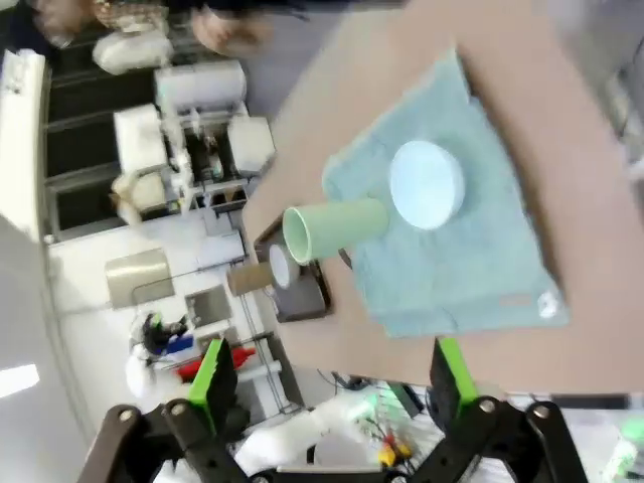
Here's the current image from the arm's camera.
**The length of the pale green cup is what (meters)? A rough figure will do.**
About 0.17 m

**Which one's nearer, the brown tray or the white bowl seen at (426, 175)?**
The white bowl

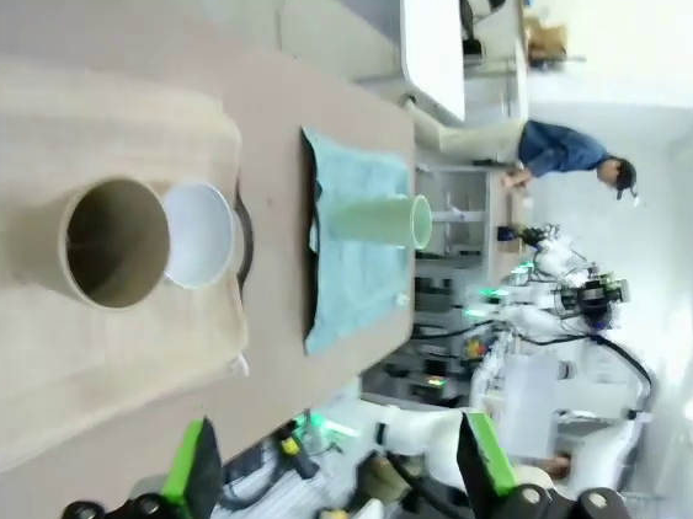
**The length of the tall pale-green cup seen at (398, 221) is what (meters)? A rough figure will do.**
About 0.18 m

**Which one's nearer, the tan cup seen at (97, 244) or the tall pale-green cup seen at (398, 221)?**
The tan cup

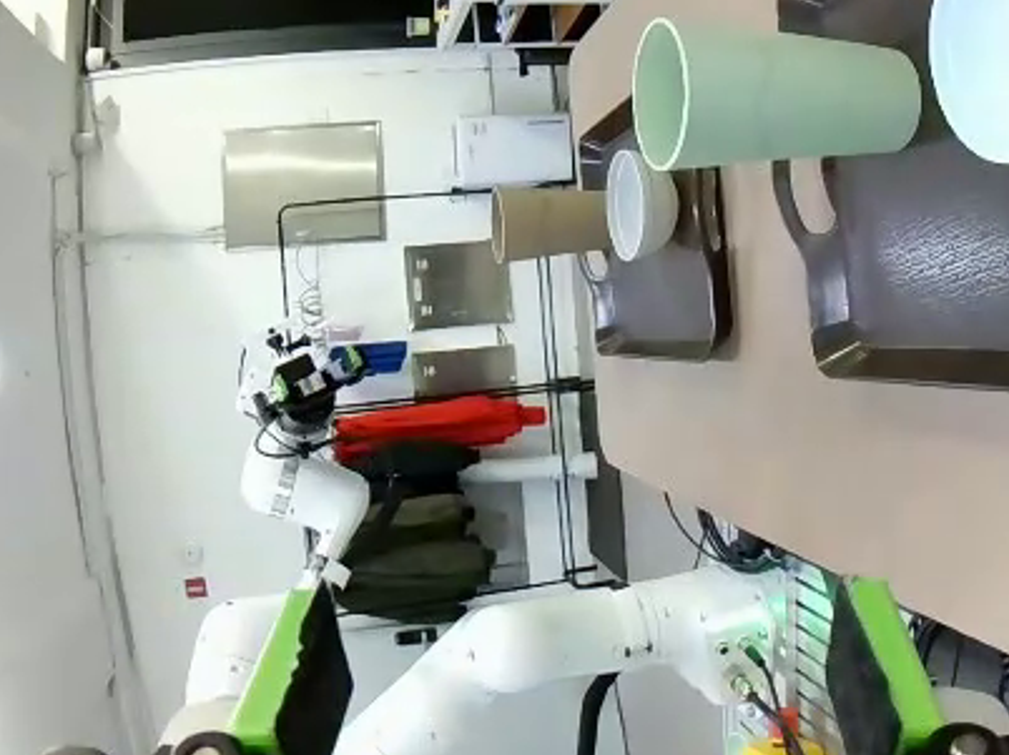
**Which one's nearer, the tall pale-green cup seen at (726, 96) or the tan cup seen at (533, 221)?**
The tall pale-green cup

